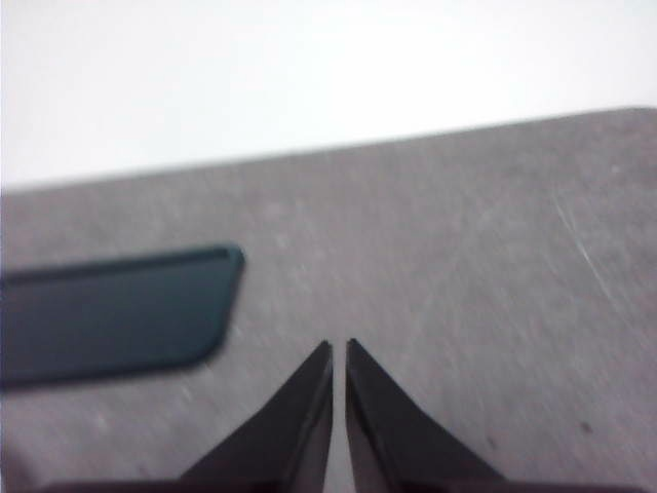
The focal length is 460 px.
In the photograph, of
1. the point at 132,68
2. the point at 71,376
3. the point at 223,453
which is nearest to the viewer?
the point at 223,453

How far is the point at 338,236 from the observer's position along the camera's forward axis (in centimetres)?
47.9

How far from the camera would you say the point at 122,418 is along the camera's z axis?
0.986 feet

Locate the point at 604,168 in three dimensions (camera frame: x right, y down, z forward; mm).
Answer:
(311, -89, 542)

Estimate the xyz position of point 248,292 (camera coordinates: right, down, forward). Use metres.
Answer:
(-0.078, 0.042, 0.408)

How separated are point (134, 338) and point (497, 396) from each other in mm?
269

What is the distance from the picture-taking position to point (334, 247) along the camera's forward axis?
0.46 metres

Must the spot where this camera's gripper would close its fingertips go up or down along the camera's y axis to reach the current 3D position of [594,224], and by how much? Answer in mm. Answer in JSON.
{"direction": "up", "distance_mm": 49}

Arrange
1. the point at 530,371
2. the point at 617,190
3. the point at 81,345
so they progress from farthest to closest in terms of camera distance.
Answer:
the point at 617,190, the point at 81,345, the point at 530,371

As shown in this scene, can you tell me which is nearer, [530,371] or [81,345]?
[530,371]

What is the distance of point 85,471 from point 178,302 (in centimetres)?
15.6

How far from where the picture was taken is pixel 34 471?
27.2cm

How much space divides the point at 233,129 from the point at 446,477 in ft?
2.25

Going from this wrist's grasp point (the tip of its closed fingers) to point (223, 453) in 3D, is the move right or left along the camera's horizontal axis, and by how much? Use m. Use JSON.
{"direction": "left", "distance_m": 0.019}

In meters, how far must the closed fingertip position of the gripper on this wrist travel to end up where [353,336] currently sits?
0.22

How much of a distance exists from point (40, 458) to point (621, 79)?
2.657 ft

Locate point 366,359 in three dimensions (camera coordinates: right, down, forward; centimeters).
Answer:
(0.7, 2.7, 10.8)

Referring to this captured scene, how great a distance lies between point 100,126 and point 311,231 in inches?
16.20

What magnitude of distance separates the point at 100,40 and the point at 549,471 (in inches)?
27.69

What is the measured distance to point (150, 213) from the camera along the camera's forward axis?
0.59 metres

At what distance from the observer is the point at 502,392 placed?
28.3 centimetres

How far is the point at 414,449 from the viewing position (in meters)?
0.07

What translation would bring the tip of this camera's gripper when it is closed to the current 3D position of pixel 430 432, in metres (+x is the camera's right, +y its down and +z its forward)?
(0.015, 0.002, -0.046)

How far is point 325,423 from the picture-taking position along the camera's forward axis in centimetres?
10.4

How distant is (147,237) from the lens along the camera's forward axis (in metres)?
0.53

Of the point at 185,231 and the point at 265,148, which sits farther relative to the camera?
the point at 265,148
